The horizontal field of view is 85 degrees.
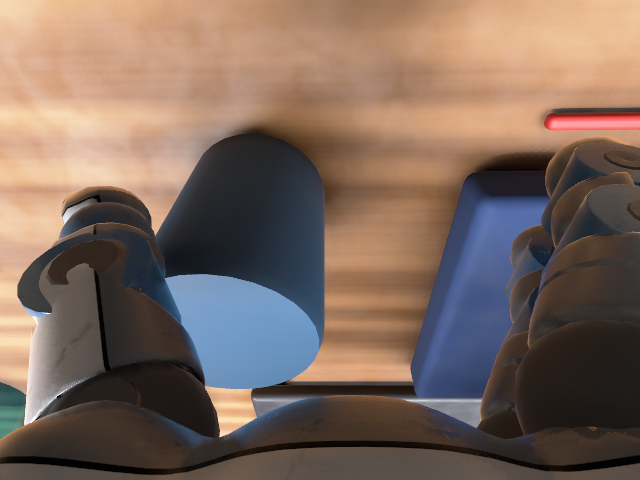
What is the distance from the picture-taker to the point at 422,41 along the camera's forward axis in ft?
0.526

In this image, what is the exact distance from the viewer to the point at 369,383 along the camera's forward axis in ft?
1.206

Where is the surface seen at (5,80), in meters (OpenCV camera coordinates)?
(-0.157, -0.079, 0.173)

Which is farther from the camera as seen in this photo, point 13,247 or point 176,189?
point 13,247

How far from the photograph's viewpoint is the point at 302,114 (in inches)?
7.20

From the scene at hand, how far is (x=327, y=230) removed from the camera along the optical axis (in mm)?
233

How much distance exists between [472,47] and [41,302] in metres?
0.187

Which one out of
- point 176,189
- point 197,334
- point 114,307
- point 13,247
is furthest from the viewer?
point 13,247

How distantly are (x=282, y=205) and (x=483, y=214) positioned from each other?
0.354ft

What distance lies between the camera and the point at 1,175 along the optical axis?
20.9 centimetres

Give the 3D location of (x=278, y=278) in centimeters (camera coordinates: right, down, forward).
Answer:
(-1.4, 1.3, 11.8)

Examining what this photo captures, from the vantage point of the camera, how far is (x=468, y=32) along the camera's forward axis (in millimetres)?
158

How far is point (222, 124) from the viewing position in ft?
0.613

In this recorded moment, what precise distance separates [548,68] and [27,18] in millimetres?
242

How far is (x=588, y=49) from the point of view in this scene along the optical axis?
0.162 metres

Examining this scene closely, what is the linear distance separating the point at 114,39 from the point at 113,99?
0.029 metres

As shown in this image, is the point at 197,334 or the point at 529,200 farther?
the point at 529,200

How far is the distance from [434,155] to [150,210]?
7.03 inches

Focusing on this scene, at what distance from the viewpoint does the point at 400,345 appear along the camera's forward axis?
1.053ft

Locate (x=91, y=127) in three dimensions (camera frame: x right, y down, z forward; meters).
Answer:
(-0.124, -0.061, 0.189)

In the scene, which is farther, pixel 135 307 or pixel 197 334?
pixel 197 334

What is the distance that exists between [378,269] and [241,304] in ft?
0.504

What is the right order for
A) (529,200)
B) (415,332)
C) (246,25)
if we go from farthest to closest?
(415,332), (529,200), (246,25)
